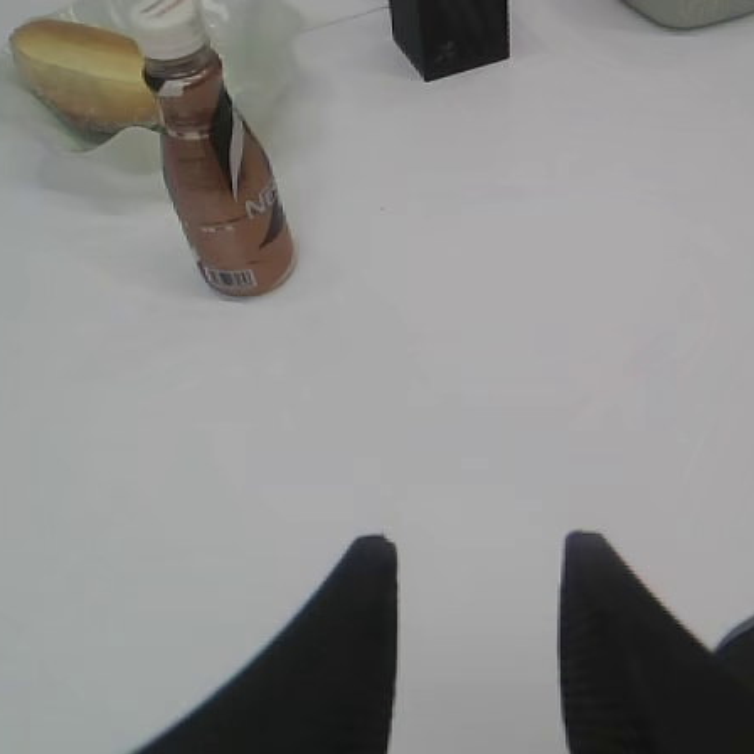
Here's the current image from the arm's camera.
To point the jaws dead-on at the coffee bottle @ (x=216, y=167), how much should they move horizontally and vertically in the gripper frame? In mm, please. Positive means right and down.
-131, -19

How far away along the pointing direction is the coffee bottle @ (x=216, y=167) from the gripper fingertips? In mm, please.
338

